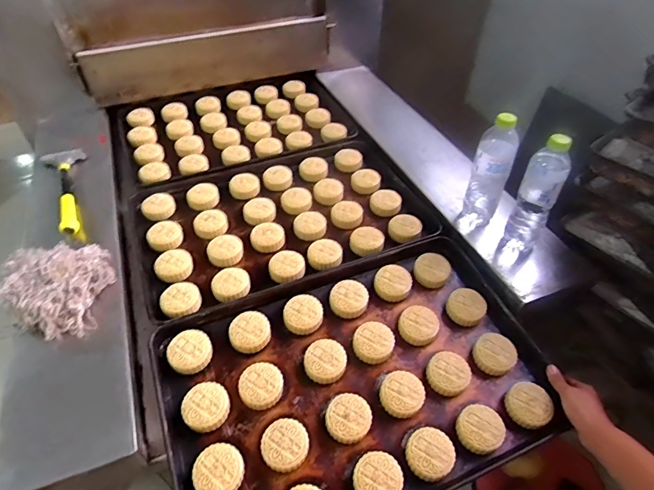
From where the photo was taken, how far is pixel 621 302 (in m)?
0.925

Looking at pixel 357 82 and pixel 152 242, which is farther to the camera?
pixel 357 82

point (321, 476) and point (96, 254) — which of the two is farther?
point (96, 254)

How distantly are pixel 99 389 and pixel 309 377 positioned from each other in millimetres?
321

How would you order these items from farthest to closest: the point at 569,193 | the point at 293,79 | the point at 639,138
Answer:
the point at 293,79, the point at 569,193, the point at 639,138

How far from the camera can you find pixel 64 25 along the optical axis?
3.453 feet

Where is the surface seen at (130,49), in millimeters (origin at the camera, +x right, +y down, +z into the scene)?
(-525, -523, 1142)

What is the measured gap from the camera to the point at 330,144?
111.9 centimetres

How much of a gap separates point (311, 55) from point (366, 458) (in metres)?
1.166

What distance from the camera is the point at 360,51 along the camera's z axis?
1.442 metres

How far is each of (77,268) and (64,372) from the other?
0.179 m

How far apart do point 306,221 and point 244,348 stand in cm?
31.4

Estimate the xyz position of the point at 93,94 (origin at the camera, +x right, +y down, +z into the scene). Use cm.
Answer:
(-63.2, -40.7, 115.7)

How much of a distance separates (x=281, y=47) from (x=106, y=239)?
0.786 m

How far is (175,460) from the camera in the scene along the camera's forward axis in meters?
0.590

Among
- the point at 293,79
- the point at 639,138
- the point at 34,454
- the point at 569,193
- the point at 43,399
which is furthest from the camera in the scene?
the point at 293,79

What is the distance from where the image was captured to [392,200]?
37.53 inches

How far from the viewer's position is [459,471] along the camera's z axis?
60.5cm

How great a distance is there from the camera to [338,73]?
139.0 centimetres

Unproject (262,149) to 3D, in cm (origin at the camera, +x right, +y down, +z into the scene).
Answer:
(-16.6, -24.7, 109.9)

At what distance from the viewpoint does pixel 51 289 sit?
2.291ft

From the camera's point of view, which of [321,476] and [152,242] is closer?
[321,476]

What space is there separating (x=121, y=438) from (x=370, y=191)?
2.321 feet
